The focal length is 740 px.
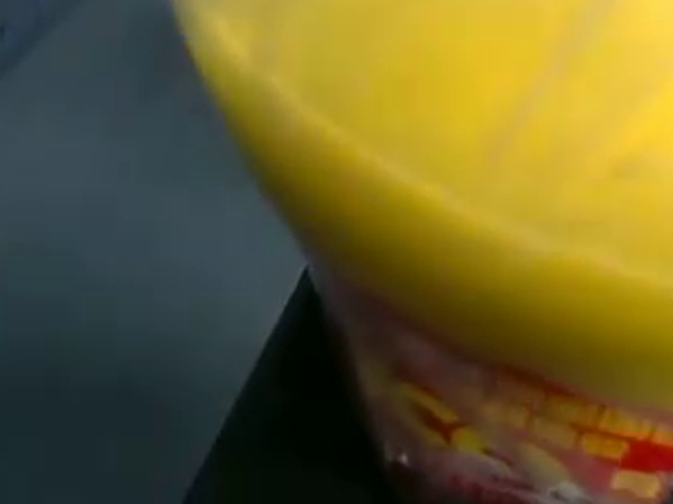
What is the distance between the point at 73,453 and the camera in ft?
0.799

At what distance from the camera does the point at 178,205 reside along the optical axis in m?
0.291

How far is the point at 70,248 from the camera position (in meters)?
0.283

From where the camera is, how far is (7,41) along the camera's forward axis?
1.028 ft

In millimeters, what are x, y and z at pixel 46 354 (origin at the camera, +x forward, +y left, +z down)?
(261, 90, 32)

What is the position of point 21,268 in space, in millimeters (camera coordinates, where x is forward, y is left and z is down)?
(278, 105, 5)

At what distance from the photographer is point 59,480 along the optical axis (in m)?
0.240

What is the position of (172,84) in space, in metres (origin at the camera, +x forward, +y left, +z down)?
(0.323, 0.067, -0.071)

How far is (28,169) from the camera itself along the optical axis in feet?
0.987

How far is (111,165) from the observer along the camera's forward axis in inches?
11.89

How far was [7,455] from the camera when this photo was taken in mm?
244

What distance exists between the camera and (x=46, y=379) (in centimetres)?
25.6
